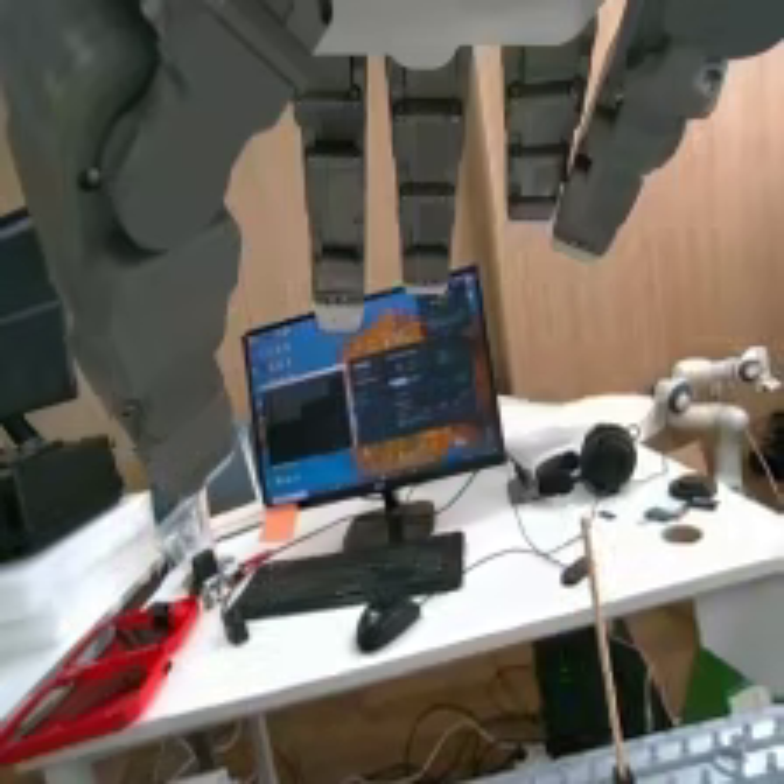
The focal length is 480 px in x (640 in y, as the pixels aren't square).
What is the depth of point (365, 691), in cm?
192.5
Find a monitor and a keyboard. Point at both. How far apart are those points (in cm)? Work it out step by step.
Monitor: pixel (390, 404), depth ~ 105.2 cm
Keyboard: pixel (435, 565), depth ~ 86.1 cm
Difference across the image ~ 23.0 cm
Depth difference = 105.2 - 86.1 = 19.1 cm
Distance = sqrt(difference across the image**2 + depth difference**2) = sqrt(23.0**2 + 19.1**2) = 29.9 cm
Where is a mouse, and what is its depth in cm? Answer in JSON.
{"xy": [383, 624], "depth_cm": 71.6}
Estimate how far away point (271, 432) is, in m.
1.098
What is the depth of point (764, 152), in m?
2.513
